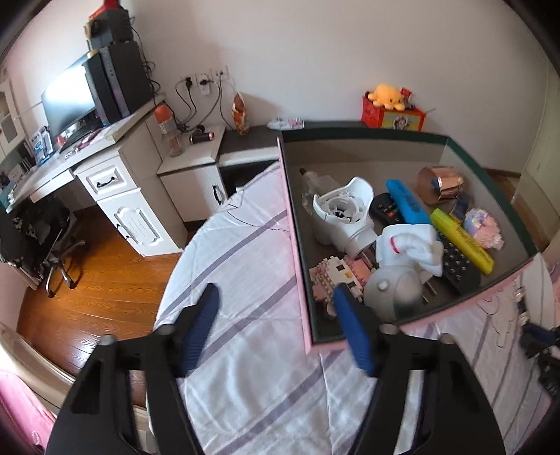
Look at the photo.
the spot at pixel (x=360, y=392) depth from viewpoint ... 11 centimeters.
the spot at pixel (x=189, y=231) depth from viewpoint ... 119 centimeters.
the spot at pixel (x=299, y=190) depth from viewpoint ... 24 centimeters.
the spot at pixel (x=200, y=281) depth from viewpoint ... 19 centimeters.
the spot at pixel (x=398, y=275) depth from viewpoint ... 12 centimeters.
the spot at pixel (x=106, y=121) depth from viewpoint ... 65 centimeters.
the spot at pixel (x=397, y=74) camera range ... 85 centimeters.
